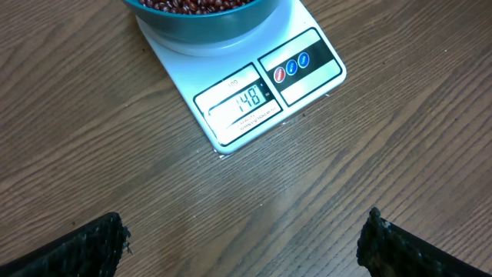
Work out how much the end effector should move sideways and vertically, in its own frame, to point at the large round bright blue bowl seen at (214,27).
Go 2 cm left and 7 cm up.
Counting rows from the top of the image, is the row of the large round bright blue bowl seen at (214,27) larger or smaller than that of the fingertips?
The row number is smaller for the large round bright blue bowl seen at (214,27).
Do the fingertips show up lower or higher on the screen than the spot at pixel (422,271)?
In the photo, the fingertips appear higher than the spot at pixel (422,271).
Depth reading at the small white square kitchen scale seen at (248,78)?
Looks like 24 cm.
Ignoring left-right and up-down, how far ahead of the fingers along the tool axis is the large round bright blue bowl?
12 cm or so.
